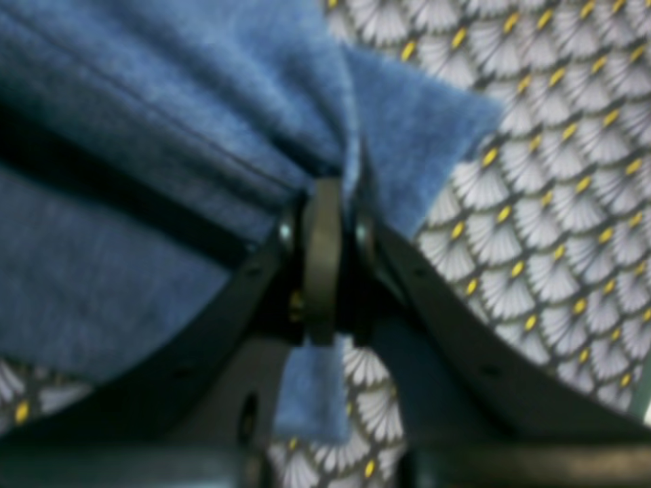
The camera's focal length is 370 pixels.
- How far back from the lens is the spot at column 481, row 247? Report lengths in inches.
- The depth is 6.9 in.
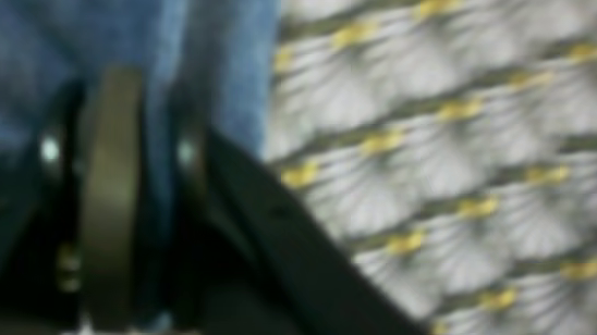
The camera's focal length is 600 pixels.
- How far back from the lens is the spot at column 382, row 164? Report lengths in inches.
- The depth is 6.6 in.
